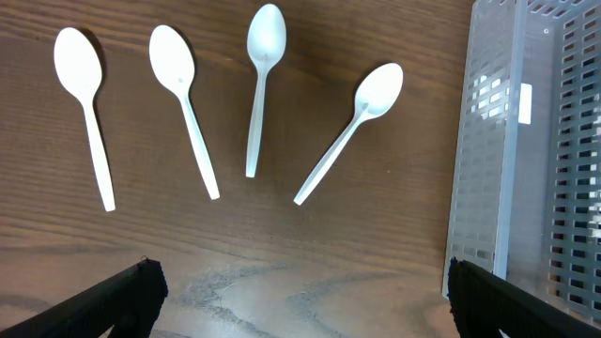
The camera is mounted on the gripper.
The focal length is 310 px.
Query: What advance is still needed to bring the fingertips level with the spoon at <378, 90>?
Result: The spoon at <378, 90> is 238mm ahead.
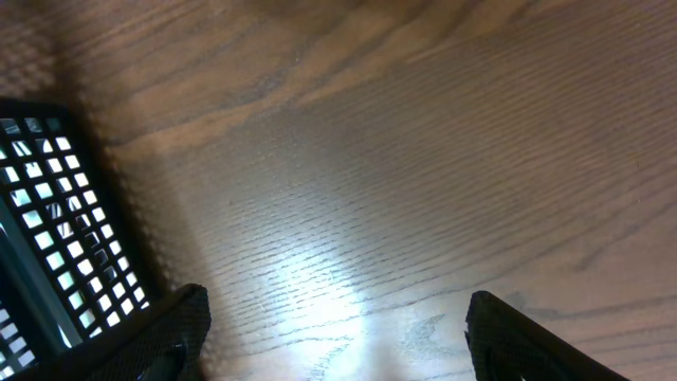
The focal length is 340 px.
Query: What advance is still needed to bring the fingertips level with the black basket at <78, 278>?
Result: The black basket at <78, 278> is 80mm ahead.
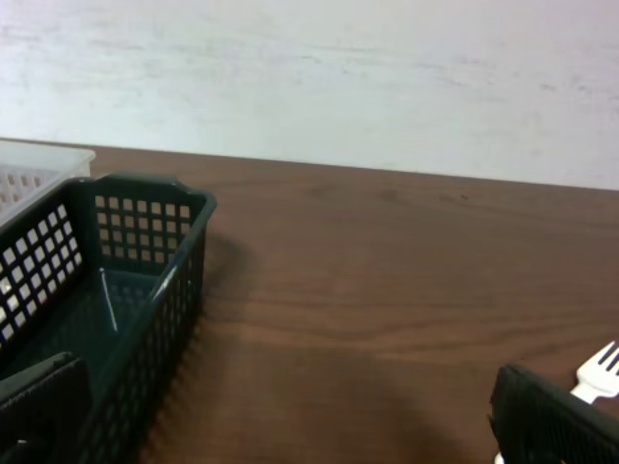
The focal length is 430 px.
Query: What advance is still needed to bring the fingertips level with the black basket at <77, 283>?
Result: The black basket at <77, 283> is 240mm ahead.
